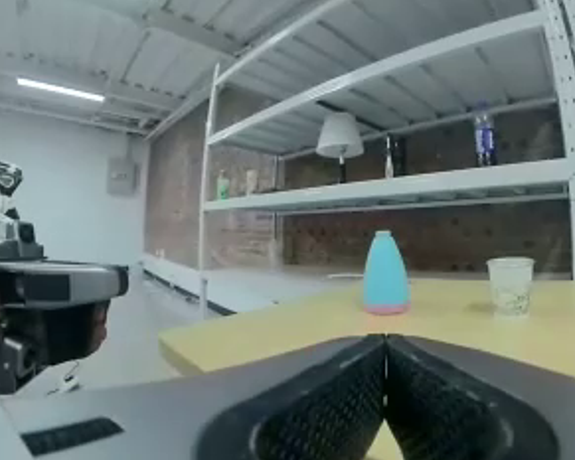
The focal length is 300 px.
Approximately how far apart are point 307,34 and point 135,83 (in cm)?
385.5

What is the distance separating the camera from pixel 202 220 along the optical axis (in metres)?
1.97

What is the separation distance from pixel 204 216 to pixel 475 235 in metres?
1.58

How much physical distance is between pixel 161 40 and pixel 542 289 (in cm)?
392.5

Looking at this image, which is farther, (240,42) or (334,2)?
(240,42)

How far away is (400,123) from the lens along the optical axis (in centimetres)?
140.7

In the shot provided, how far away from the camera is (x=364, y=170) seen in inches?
68.51

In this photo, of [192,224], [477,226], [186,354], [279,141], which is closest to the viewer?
[186,354]

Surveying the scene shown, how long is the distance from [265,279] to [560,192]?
1.46 meters

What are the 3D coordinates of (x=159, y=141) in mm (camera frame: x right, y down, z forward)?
(-2399, -1540, 5454)

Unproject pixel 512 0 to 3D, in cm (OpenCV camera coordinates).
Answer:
(88.7, -98.0, 79.0)

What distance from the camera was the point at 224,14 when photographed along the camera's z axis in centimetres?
255.8

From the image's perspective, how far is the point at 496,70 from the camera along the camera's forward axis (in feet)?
2.52

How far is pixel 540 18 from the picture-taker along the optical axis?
1.476ft

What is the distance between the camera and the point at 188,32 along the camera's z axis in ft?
8.83

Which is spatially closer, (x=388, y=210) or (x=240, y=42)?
(x=388, y=210)

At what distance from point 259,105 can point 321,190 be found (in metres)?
1.92

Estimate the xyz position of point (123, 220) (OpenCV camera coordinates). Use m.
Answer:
(-3.151, -0.129, 5.807)

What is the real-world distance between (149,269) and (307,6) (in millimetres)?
4807

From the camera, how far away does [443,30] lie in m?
1.11

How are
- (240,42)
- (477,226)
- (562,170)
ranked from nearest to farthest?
(562,170), (477,226), (240,42)

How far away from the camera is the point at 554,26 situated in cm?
42.6
